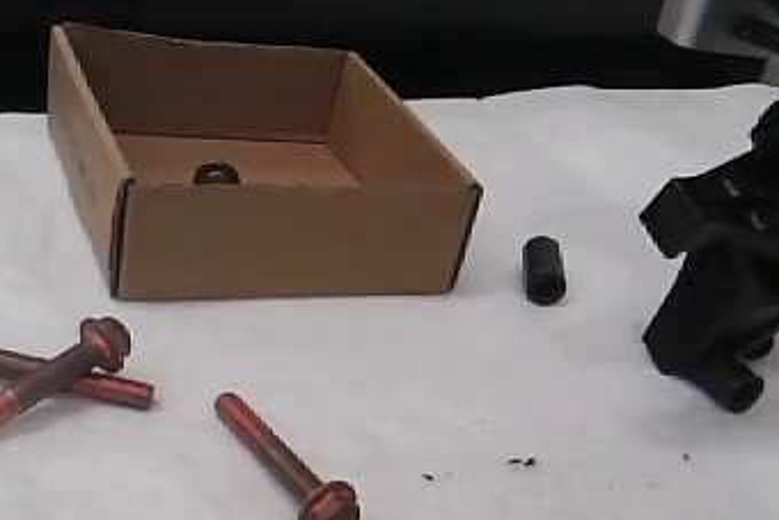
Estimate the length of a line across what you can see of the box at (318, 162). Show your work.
Physical span ~ 16.5 cm
Edge pixels: (63, 162), (457, 162)
Span in the image = 457 - 63 = 394 px
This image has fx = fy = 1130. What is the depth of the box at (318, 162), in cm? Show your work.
Depth = focal length * physical span / span in the image = 1130 * 16.5 / 394 = 47.3 cm
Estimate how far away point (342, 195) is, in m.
0.431
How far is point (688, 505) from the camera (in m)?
0.387
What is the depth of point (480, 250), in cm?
51.8
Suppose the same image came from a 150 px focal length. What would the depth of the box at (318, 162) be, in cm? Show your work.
Depth = focal length * physical span / span in the image = 150 * 16.5 / 394 = 6.3 cm
